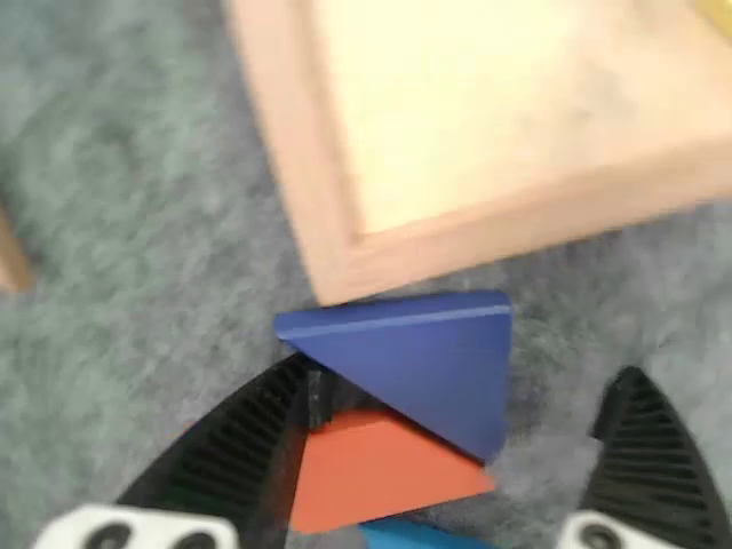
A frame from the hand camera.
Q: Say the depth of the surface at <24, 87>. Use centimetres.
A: around 9.3 cm
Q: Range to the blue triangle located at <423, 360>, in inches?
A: around 4.7 in
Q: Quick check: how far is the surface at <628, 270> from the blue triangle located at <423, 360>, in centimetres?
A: around 5.6 cm
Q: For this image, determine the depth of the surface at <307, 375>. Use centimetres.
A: around 11.6 cm
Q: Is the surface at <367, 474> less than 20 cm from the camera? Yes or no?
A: yes
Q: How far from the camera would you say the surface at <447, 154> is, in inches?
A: around 4.3 in
